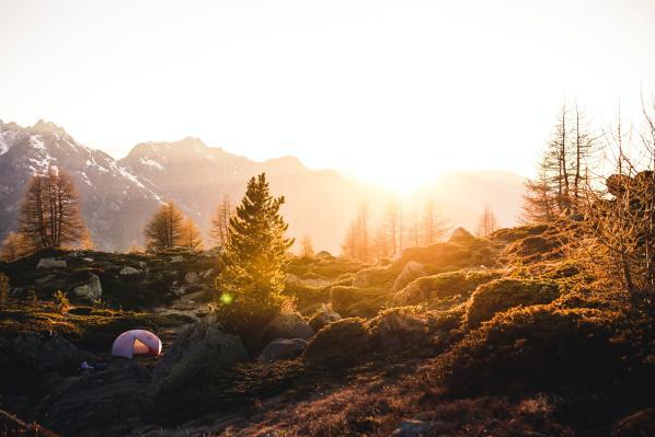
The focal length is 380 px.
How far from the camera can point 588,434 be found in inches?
242

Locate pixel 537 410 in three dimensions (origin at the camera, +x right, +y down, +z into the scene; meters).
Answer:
(3.87, 3.54, 7.05)

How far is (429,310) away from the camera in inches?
726

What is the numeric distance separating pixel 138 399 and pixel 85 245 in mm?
64116

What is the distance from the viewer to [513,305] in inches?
523

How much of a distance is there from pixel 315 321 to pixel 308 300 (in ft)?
52.7

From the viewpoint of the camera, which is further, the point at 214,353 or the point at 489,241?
the point at 489,241

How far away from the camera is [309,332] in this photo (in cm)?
2044

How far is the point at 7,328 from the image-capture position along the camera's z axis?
70.2ft

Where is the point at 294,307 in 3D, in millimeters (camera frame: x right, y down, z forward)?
(-2489, 6629, 28535)

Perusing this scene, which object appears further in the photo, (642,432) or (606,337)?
(606,337)

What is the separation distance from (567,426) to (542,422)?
0.42 m

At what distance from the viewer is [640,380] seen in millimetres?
6982

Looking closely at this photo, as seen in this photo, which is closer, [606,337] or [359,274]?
[606,337]

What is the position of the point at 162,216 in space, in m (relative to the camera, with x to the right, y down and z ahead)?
(-32.91, -0.40, 76.44)

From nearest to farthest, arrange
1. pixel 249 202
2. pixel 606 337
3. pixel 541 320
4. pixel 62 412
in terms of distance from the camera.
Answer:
pixel 606 337 < pixel 541 320 < pixel 62 412 < pixel 249 202

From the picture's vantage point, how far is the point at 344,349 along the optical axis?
50.3 feet

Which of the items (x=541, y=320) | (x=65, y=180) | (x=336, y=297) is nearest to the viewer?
(x=541, y=320)

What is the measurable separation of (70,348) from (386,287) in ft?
68.9

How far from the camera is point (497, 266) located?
2795 centimetres

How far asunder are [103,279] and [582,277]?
45076 millimetres

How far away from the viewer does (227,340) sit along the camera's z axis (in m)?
16.6

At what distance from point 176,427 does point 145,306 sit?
31.8 meters
